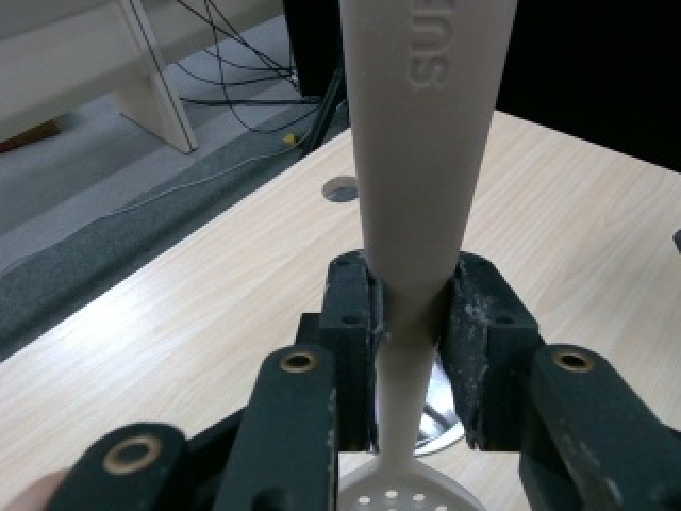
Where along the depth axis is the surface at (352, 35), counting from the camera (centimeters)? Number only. 6.0
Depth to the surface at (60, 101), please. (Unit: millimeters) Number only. 1317
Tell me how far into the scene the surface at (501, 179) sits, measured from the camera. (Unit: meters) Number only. 0.531
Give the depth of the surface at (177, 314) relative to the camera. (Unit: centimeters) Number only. 45.0
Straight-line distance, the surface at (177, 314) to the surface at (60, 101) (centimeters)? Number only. 116.7
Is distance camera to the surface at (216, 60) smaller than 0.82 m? No
